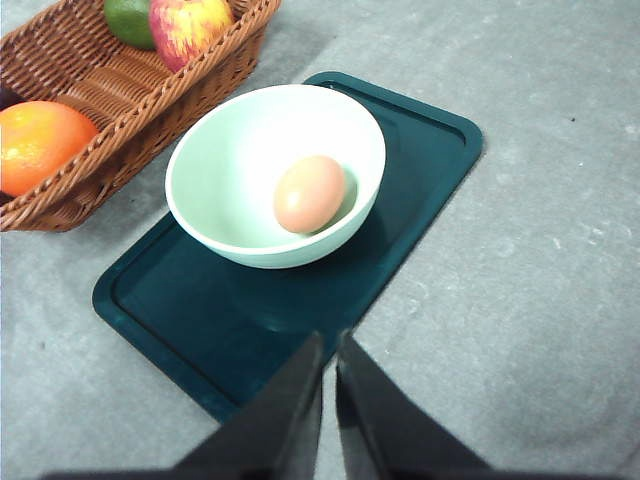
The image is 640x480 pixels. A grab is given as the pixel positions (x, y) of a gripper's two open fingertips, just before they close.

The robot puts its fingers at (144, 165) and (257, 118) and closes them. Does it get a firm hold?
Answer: No

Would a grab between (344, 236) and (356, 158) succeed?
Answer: No

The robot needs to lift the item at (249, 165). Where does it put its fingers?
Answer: [[170, 231], [288, 191]]

